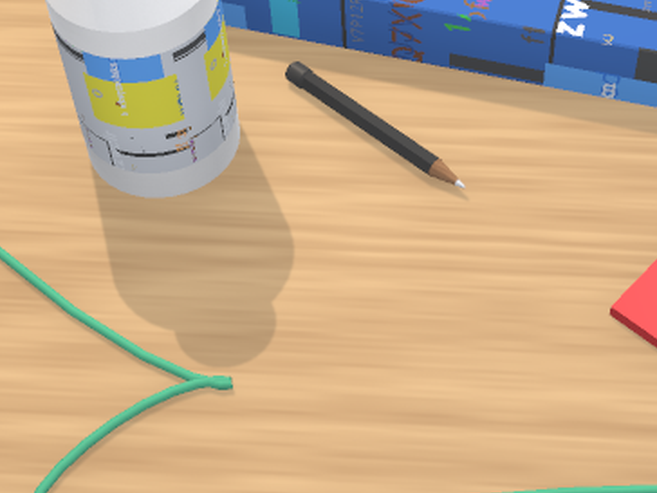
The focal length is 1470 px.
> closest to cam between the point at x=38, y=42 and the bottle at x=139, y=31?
the bottle at x=139, y=31
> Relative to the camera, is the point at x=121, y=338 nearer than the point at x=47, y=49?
yes
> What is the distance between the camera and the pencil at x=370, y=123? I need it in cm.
56.8 cm
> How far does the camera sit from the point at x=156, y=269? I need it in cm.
54.3 cm
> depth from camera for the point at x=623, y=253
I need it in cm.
53.7 cm
